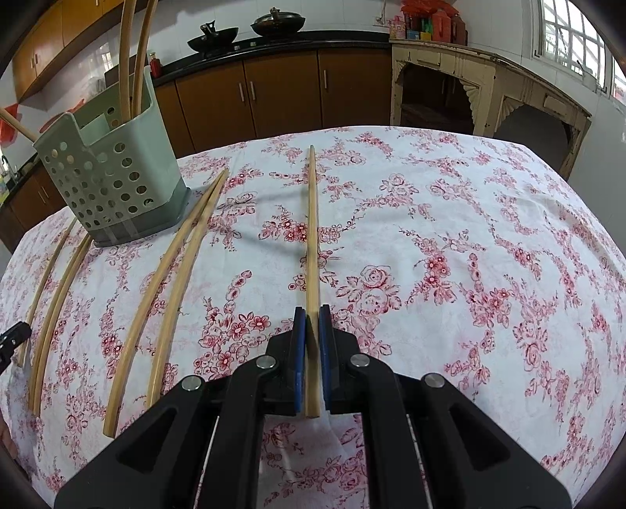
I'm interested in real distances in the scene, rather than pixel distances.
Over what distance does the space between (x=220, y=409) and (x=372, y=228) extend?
150 mm

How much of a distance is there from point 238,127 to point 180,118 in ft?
1.135

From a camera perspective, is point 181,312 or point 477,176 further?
point 477,176

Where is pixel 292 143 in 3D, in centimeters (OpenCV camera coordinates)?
(-2.5, -13.6, 27.5)

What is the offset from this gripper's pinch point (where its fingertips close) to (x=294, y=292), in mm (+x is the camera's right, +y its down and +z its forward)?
(-12, -14, 12)

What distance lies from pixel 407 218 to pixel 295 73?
119.8cm

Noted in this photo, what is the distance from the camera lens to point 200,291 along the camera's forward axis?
14.4 cm

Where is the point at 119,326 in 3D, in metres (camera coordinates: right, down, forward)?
(-0.139, 0.052, 0.127)

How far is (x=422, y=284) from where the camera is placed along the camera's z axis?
13.8cm

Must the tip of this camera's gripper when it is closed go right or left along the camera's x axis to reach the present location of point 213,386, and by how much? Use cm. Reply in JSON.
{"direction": "left", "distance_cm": 3.4}

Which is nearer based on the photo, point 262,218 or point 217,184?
point 262,218

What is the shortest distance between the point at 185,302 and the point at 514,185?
362mm

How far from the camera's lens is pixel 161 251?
172 millimetres

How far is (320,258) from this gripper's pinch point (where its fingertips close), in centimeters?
4.4

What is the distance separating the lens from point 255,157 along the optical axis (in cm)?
25.7

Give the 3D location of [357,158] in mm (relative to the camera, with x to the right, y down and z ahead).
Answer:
(48, -103, 243)

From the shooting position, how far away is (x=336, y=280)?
145 millimetres

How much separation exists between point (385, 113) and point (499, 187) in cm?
125.3

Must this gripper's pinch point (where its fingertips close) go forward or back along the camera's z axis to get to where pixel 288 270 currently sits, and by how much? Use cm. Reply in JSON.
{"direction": "forward", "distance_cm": 2.3}

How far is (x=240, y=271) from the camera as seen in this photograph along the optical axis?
0.154 m

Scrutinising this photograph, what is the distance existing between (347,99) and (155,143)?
1265 millimetres

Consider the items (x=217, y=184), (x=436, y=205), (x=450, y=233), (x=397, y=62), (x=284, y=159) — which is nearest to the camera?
(x=450, y=233)

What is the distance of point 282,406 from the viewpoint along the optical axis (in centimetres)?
6.2

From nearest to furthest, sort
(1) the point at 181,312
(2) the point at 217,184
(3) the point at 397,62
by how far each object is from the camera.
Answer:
(1) the point at 181,312 < (2) the point at 217,184 < (3) the point at 397,62

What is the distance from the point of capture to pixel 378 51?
0.892m

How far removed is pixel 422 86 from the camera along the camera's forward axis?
1013mm

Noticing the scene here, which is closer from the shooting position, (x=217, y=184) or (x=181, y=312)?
(x=181, y=312)
